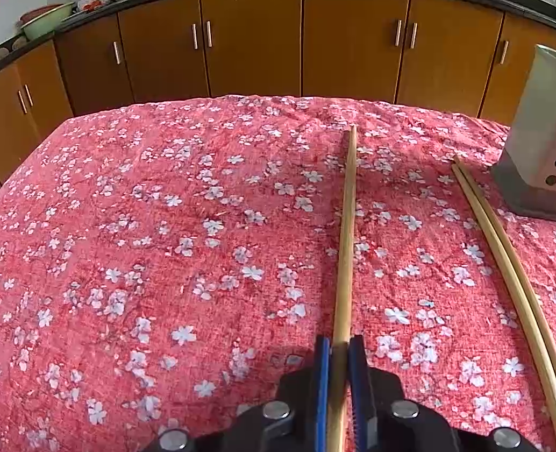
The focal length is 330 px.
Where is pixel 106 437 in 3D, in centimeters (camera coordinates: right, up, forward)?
(-7.5, -8.1, 10.2)

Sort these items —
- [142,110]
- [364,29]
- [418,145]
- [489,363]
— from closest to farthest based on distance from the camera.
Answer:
1. [489,363]
2. [418,145]
3. [142,110]
4. [364,29]

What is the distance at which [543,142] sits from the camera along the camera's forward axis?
0.468 feet

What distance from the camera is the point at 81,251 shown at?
0.585 ft

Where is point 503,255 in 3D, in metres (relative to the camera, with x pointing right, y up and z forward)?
(0.118, -0.013, 0.145)

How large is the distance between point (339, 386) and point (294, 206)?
108mm

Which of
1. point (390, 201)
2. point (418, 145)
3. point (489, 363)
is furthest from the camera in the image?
point (418, 145)

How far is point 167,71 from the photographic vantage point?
124.3 centimetres

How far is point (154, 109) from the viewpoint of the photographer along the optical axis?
311 mm

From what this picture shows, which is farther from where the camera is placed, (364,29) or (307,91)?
(307,91)

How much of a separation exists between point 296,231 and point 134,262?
90mm

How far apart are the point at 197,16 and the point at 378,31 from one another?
0.69m

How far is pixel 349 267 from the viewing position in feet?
0.49

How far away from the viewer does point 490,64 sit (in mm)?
1014

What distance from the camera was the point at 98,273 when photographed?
0.16 m

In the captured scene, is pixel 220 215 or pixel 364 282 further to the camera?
pixel 220 215

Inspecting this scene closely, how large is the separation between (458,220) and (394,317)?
82mm

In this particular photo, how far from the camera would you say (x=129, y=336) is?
136mm

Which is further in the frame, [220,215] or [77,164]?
[77,164]

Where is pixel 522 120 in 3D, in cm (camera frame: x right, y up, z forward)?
(15.4, 7.5, 16.4)

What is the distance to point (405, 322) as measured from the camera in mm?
130

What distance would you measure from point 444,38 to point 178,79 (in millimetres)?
1071

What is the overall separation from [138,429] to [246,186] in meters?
0.15
